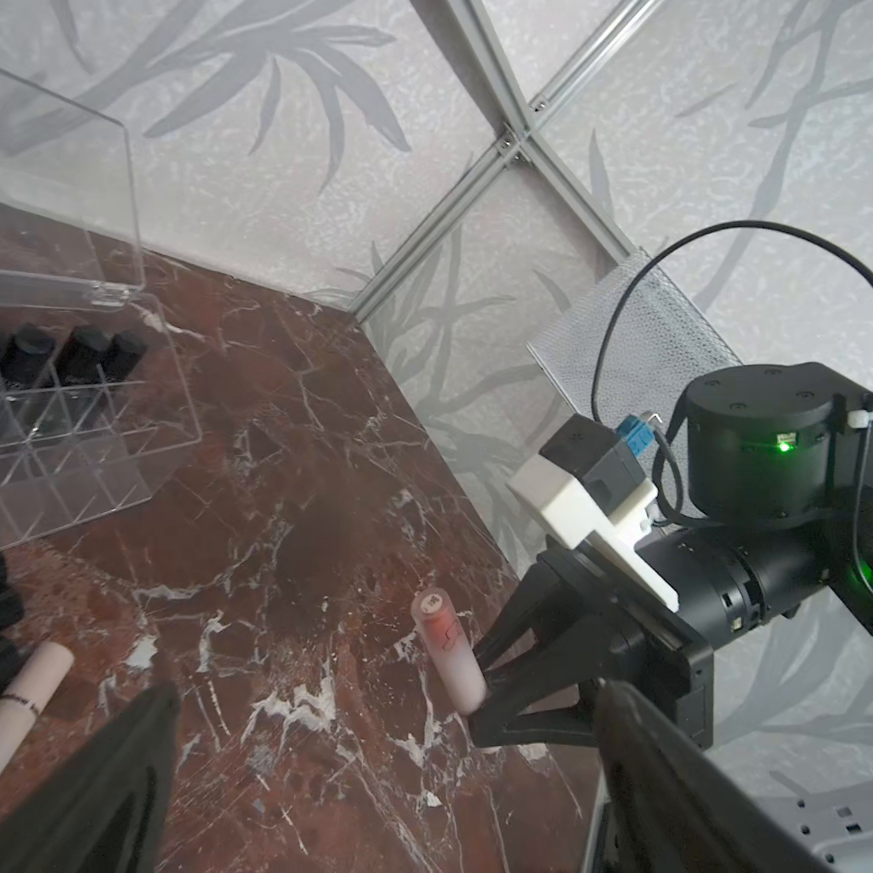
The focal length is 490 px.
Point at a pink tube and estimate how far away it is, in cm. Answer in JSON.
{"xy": [432, 610], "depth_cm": 21.3}
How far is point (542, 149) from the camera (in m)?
0.746
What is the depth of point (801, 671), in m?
0.634
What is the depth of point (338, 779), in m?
0.331
